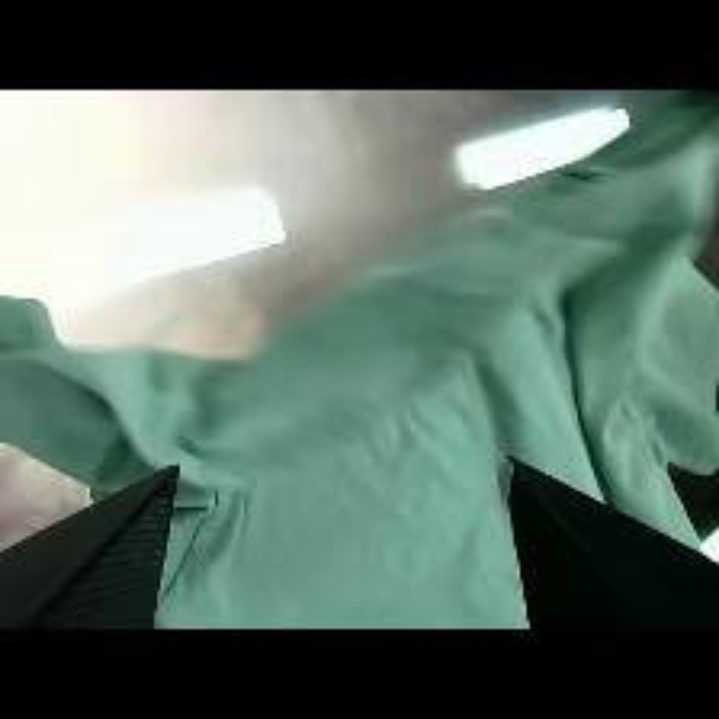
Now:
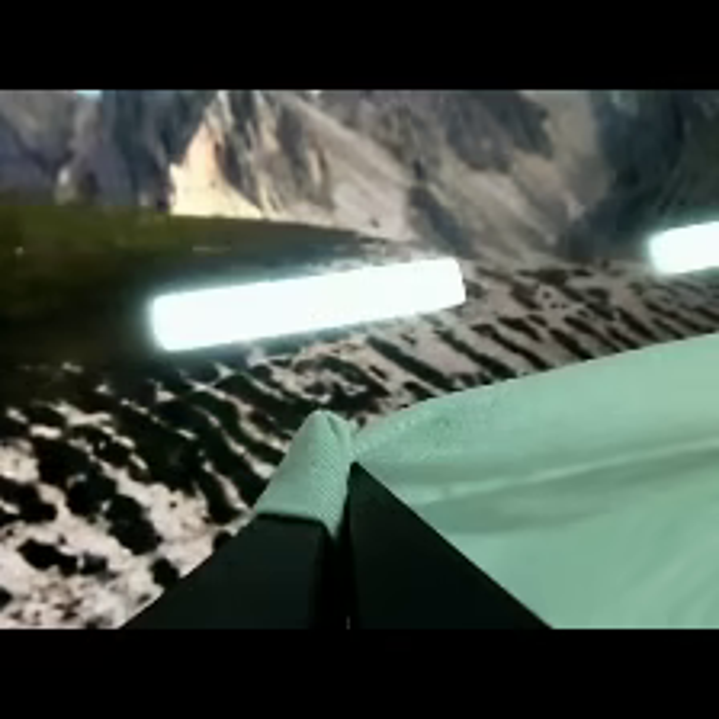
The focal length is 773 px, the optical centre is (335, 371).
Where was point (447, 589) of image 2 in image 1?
on the gripper
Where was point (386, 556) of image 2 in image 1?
on the gripper
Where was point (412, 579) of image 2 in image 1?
on the gripper
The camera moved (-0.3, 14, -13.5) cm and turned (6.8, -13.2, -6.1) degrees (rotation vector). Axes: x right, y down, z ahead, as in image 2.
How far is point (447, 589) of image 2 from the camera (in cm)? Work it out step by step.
In image 1: it moves with the camera, so can't triangulate
Estimated depth: about 10.7 cm
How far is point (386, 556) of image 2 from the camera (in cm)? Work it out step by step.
In image 1: it moves with the camera, so can't triangulate
Estimated depth: about 11.8 cm
